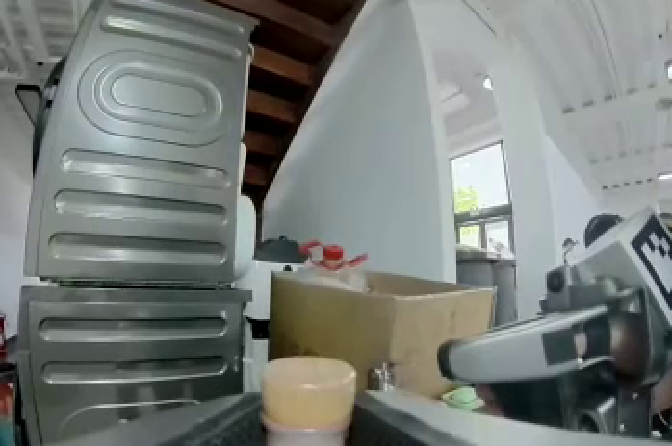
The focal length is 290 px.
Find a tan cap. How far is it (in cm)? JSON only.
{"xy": [309, 391], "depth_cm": 8.8}
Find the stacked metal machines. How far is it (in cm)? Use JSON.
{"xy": [137, 248], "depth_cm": 58.8}
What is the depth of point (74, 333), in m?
0.504
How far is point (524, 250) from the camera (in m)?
1.502
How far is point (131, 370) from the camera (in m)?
0.563
